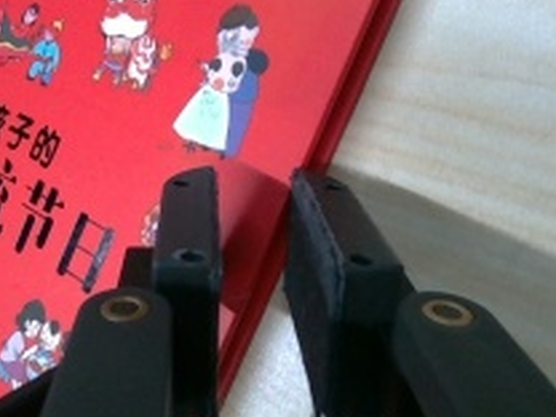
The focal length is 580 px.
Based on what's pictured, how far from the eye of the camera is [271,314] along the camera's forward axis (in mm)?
116

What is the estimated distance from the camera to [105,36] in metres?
0.13

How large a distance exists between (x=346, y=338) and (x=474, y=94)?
0.06 m

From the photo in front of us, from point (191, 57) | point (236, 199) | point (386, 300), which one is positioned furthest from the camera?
point (191, 57)

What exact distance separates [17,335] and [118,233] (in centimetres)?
4.3

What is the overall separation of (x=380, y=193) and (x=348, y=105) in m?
0.02

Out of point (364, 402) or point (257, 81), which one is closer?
point (364, 402)

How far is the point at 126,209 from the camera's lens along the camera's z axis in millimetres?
113

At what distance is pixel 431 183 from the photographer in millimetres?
108

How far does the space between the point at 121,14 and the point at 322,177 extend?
0.07m

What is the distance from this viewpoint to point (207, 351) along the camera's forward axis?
7.0cm

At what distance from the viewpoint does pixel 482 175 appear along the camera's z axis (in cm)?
10.5

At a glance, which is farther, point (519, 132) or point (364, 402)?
point (519, 132)

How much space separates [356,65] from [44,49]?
81 mm

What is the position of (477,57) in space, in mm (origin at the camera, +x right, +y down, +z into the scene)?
(35, -27, 108)

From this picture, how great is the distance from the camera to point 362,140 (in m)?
0.12

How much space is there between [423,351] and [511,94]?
0.06 metres

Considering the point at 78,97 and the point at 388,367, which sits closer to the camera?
the point at 388,367

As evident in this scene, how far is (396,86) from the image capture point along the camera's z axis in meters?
0.11

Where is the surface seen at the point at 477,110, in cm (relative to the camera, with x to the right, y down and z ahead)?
(3.4, -1.7, 10.7)

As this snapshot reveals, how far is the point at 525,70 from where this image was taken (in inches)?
4.12

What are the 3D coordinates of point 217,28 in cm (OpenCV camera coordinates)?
(-1.3, -3.8, 11.9)

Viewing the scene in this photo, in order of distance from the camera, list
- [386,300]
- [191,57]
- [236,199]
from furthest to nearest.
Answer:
[191,57], [236,199], [386,300]
